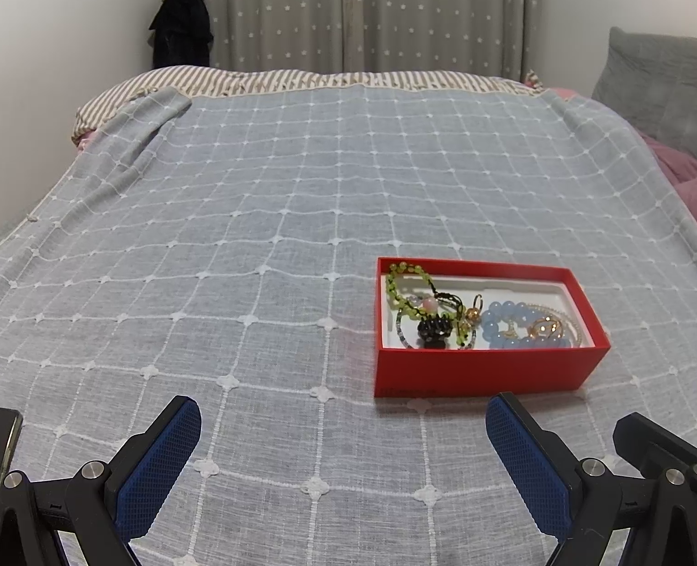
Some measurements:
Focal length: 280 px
How much further away from here is the spot at pixel (470, 22) than the spot at pixel (396, 554)? Answer in a sentence. Answer: The front-to-back separation from the spot at pixel (396, 554) back to the spot at pixel (470, 22) is 141.2 centimetres.
Find the distance between the spot at pixel (396, 554) and the blue-grey checked bedspread at (263, 224). Answer in a sentence. Answer: The 3D distance between the spot at pixel (396, 554) and the blue-grey checked bedspread at (263, 224) comes to 39.6 centimetres.
What's the spatial distance between the spot at pixel (332, 234) and the spot at pixel (358, 44)? Answer in a sentence. Answer: The spot at pixel (358, 44) lies at a distance from the spot at pixel (332, 234) of about 207.3 centimetres.
distance from camera to the blue-grey checked bedspread at (263, 224)? Answer in a sentence. Answer: The distance between the camera and the blue-grey checked bedspread at (263, 224) comes out to 43.1 centimetres.
From where the camera sits, does the spot at pixel (166, 477) lie nearer than the spot at pixel (425, 333)? (Y/N) Answer: Y
the depth at the spot at pixel (332, 234)? Answer in a sentence. Answer: The spot at pixel (332, 234) has a depth from the camera of 40.6 centimetres.
Give me the depth of the spot at pixel (264, 466). Answer in a sentence. Answer: The range from the camera to the spot at pixel (264, 466) is 18.7 centimetres.
how far away is the spot at pixel (358, 44) from the camera in this shot
Answer in a sentence. Answer: Along the camera's viewing axis, the spot at pixel (358, 44) is 180.6 centimetres out.
